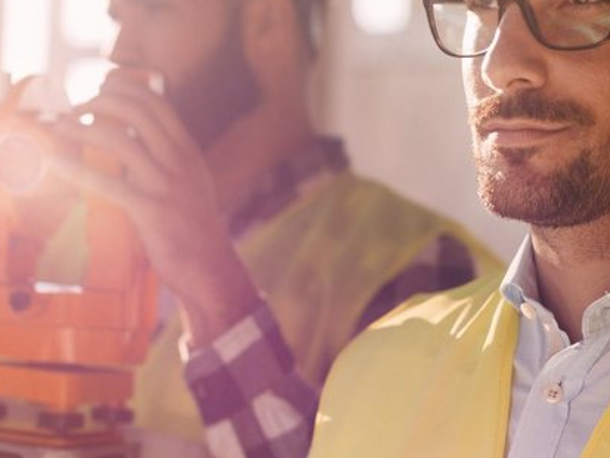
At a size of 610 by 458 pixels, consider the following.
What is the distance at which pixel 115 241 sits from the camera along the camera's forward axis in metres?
1.44

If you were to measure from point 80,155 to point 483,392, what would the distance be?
17.1 inches

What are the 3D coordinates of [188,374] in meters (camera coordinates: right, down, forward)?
(-0.11, 0.13, 1.46)

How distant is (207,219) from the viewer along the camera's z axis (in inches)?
56.8

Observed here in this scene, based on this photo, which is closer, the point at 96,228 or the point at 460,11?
the point at 460,11

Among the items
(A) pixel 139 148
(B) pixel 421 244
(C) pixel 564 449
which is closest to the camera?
(C) pixel 564 449

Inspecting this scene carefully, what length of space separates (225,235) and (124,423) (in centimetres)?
22

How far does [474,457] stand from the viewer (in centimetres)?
115

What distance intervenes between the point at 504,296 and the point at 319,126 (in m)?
2.19

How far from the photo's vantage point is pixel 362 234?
1.85 m

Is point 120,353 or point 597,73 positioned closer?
point 597,73

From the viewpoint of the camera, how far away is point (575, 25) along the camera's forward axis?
1139 mm

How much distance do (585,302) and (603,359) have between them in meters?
0.07

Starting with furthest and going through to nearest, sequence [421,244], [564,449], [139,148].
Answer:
1. [421,244]
2. [139,148]
3. [564,449]

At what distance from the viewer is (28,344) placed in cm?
143

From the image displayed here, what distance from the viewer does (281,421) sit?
1.45 m

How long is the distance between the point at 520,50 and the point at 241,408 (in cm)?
48

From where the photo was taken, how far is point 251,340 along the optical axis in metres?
1.44

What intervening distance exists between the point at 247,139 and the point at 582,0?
2.62 feet

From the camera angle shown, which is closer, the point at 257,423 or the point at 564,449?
the point at 564,449

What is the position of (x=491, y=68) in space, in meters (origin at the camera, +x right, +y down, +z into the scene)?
(0.13, -0.11, 1.15)

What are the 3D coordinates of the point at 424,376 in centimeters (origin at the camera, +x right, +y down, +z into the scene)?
(9, 11, 125)

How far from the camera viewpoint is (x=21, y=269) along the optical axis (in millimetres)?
1464
